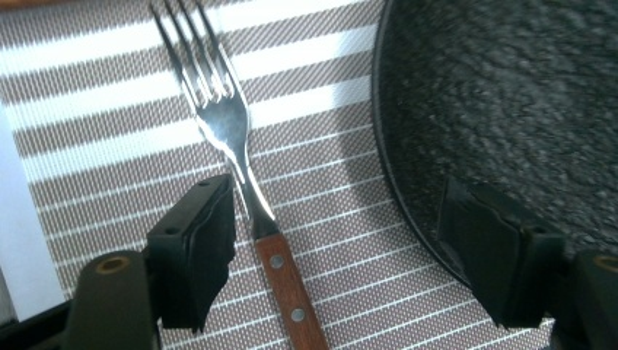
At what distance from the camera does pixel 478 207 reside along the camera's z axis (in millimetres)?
80

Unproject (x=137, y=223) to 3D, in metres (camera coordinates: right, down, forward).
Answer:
(-0.077, 0.022, 0.143)

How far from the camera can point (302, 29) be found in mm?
147

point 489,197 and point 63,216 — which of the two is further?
point 63,216

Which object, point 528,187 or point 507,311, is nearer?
point 507,311

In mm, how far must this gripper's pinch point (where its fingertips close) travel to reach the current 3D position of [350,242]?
52

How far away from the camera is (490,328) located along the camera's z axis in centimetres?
17.0

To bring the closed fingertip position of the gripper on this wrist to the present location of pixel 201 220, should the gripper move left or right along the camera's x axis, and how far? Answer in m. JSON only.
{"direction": "left", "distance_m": 0.034}

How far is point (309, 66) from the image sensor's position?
148 mm

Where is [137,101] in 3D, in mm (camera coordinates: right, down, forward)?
(-75, -33, 139)

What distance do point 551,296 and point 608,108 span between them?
149 mm

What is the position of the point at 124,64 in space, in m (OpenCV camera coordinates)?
(-0.080, -0.049, 0.138)

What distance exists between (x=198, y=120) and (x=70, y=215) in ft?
0.23

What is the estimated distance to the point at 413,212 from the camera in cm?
13.6

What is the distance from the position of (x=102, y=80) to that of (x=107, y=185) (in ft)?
0.15

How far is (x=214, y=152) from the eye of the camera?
145 mm

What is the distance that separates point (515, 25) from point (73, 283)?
0.24m

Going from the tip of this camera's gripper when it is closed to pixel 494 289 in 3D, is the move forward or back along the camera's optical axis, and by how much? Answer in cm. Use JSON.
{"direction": "back", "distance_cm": 3.8}

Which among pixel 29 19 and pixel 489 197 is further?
pixel 29 19

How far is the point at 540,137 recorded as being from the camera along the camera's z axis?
0.16m

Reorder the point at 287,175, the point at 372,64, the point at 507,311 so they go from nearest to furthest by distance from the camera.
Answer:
the point at 507,311 < the point at 372,64 < the point at 287,175

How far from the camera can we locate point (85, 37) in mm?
135

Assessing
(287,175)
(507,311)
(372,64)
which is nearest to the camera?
(507,311)

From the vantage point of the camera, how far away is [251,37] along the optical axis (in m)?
0.14

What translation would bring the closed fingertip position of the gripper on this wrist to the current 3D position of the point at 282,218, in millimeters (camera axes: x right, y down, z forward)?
(-21, 12, 39)

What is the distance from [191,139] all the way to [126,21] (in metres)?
0.06

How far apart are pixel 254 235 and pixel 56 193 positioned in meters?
0.09
